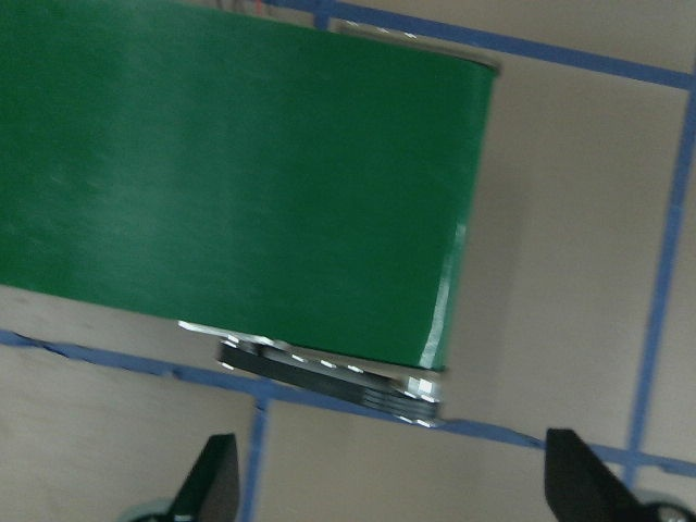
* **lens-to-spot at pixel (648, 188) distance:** 32.0 centimeters
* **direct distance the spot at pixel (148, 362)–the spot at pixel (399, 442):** 17.2 centimeters
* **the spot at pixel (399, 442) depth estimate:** 33.0 centimeters
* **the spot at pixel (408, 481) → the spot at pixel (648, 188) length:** 24.5 centimeters
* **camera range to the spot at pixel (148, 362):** 32.9 centimeters
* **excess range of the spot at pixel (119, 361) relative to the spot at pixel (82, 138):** 8.0 centimeters
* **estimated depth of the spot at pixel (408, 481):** 33.1 centimeters
